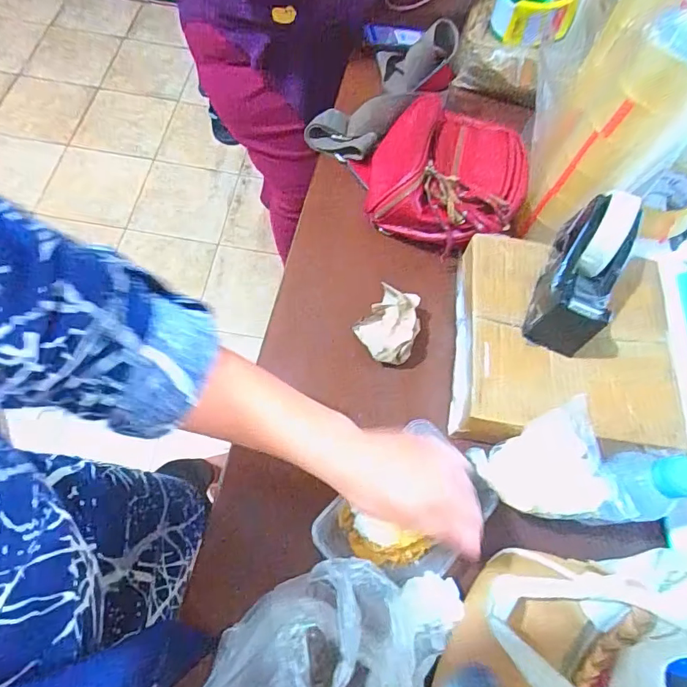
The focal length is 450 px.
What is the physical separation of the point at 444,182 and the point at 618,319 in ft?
0.85

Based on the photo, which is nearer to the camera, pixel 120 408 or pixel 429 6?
pixel 120 408

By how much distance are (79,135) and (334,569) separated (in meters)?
1.88

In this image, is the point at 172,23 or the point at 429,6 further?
the point at 172,23

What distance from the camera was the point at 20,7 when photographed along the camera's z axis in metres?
1.81

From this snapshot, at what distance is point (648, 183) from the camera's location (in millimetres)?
526

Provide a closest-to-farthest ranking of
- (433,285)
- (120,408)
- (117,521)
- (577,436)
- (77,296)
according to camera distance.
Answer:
(77,296)
(120,408)
(577,436)
(117,521)
(433,285)

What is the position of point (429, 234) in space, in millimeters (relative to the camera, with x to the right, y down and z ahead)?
(114, -144, 605)

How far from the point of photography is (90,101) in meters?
1.68

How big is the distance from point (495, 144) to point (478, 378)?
0.35 meters

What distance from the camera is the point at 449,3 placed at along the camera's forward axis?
32.65 inches

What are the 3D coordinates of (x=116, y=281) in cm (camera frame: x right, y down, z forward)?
(-14.1, -3.8, 27.9)

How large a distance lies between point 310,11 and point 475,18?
1.035 ft

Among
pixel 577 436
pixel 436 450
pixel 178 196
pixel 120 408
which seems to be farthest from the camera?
pixel 178 196

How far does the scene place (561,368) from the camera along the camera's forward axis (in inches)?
19.48

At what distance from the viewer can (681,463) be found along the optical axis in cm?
37.7

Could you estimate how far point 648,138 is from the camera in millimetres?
472

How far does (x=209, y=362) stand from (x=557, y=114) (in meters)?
0.52

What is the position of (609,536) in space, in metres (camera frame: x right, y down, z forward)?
(0.270, 0.195, 0.463)

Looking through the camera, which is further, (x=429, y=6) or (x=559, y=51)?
(x=429, y=6)

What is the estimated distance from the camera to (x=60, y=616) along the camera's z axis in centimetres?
25.3

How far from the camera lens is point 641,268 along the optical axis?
534 mm

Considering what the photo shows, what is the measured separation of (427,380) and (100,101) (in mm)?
1790
